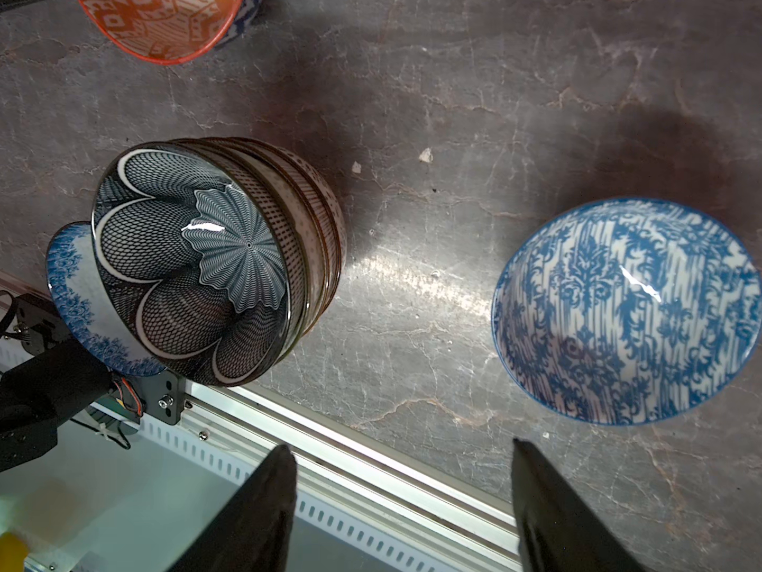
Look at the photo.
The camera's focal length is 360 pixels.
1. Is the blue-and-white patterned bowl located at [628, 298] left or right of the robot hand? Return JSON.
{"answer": "right"}
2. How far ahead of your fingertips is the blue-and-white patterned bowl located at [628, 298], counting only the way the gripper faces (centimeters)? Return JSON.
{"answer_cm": 12.2}
